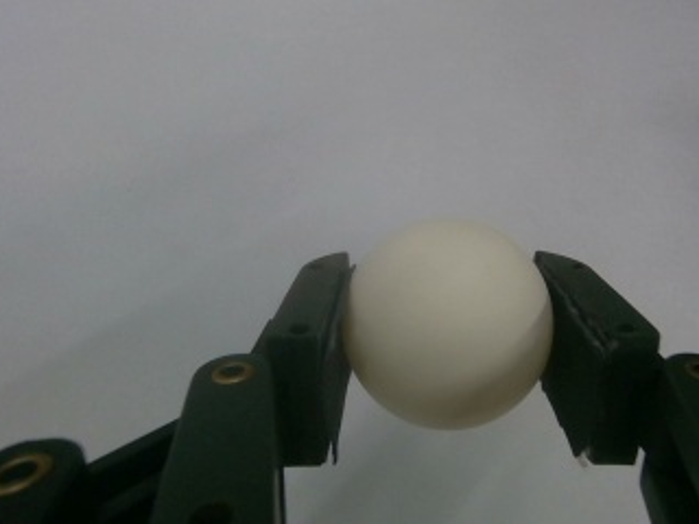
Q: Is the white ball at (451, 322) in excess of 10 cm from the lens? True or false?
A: false
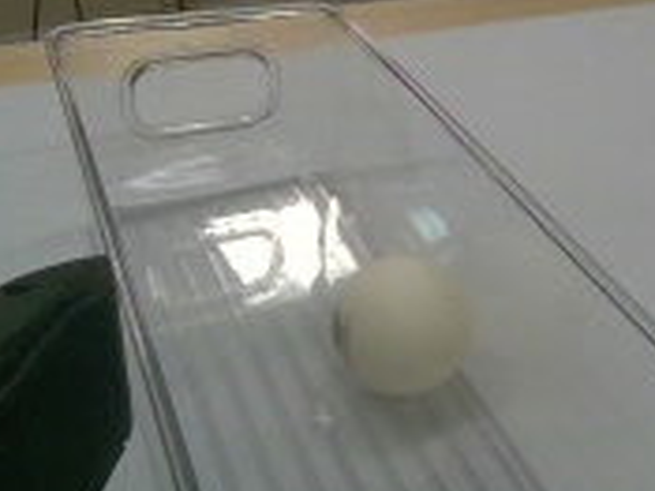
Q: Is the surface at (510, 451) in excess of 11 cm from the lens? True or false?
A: true
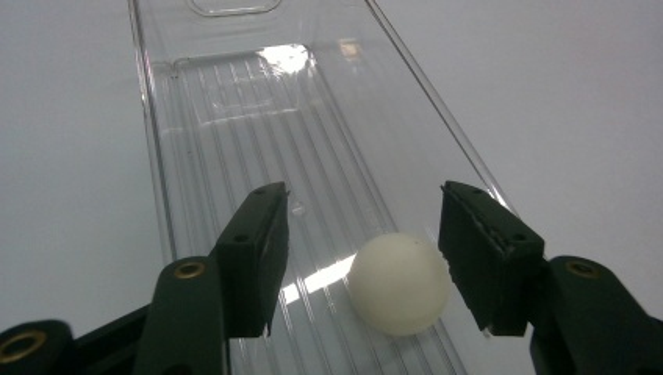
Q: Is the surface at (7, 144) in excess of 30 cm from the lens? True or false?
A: false
